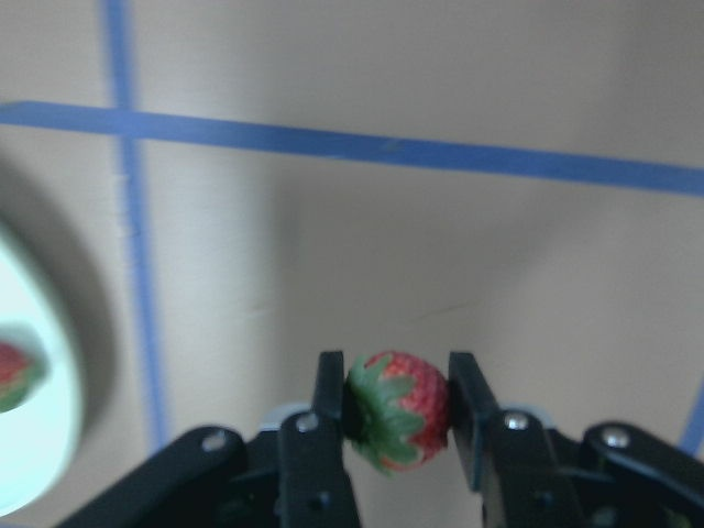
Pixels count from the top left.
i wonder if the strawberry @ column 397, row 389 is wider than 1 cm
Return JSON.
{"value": true}
